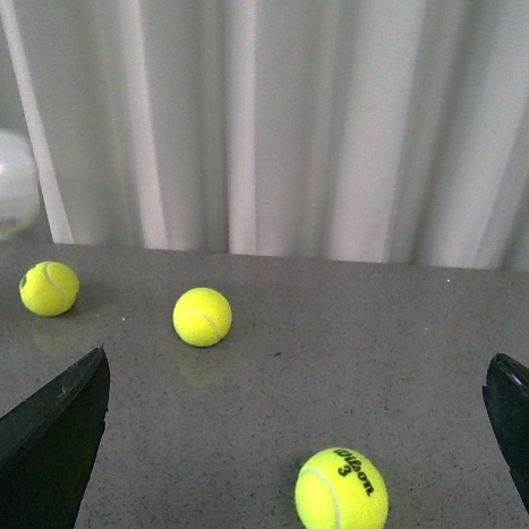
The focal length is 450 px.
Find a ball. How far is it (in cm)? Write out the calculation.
Location: (341, 494)
Endpoints: (296, 488), (385, 488)
Size in pixels = 385 − 296 = 89 px
Real size ≈ 6.4 cm
Depth = focal length × real size / size in pixels = 450 × 6.4 / 89 = 32.4 cm
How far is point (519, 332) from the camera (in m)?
0.57
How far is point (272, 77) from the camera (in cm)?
57.8
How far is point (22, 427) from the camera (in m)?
0.07
